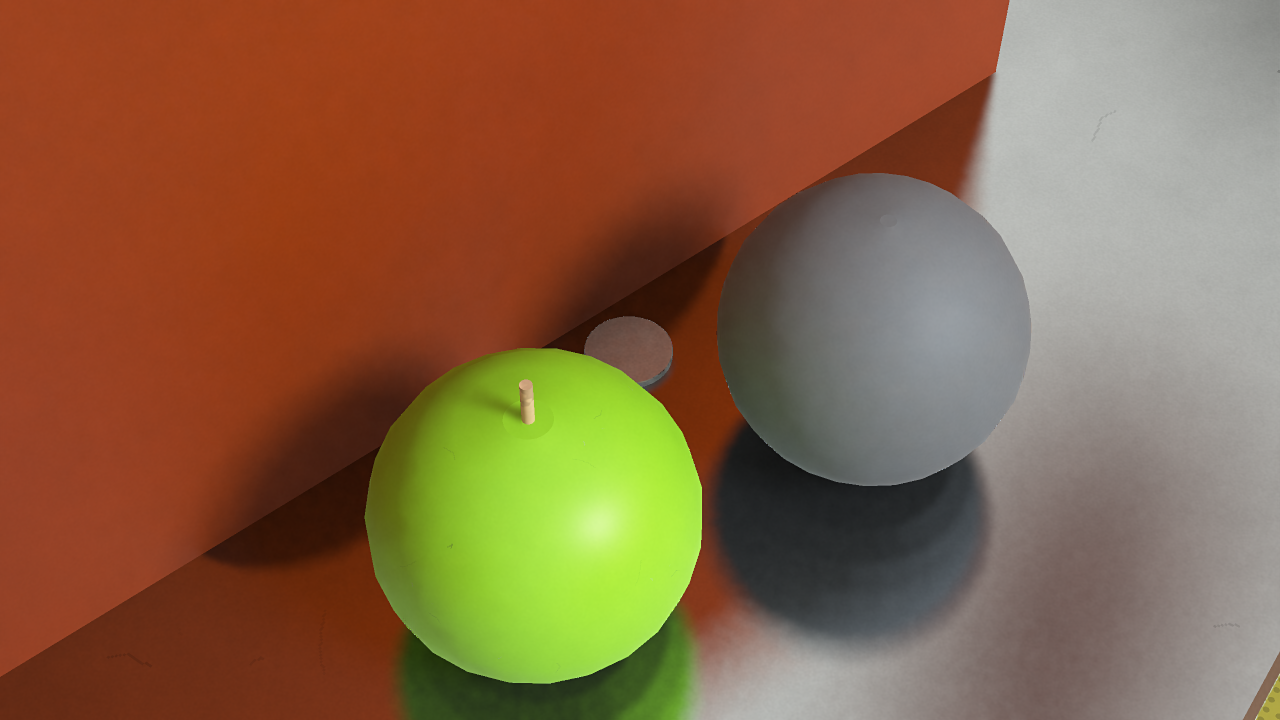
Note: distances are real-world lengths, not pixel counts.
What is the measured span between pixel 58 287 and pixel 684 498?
0.397 feet

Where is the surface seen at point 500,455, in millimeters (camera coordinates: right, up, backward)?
(-26, -18, -343)

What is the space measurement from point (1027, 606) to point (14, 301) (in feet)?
0.697

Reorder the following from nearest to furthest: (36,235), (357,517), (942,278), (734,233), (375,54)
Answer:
(36,235)
(375,54)
(942,278)
(357,517)
(734,233)

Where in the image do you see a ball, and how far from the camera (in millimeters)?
(874, 329), 366 millimeters

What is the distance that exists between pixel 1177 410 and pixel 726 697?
0.425 ft

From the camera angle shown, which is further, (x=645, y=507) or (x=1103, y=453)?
(x=1103, y=453)

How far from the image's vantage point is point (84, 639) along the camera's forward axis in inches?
15.27

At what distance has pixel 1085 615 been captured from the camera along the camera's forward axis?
1.286ft

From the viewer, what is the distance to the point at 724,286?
39.7cm

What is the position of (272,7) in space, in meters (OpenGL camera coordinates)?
(-0.063, 0.060, -0.319)

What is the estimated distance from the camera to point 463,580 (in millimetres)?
341

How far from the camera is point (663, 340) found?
17.24 inches

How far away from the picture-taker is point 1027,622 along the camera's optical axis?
0.391 meters

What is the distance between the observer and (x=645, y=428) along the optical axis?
0.354m

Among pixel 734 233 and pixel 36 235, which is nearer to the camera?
pixel 36 235

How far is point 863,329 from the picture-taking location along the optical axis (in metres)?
0.366
